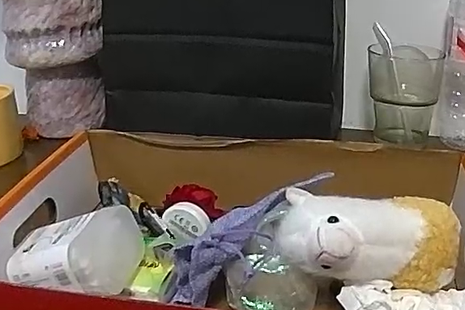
If motion from the plush toy at x=403, y=240's position to the red flower at x=186, y=193's position continued one more equal step, would it end up to the left or right of the red flower at x=186, y=193? left
Is there more horizontal room between the plush toy at x=403, y=240 and the right edge of the photo than between it and the left edge? no
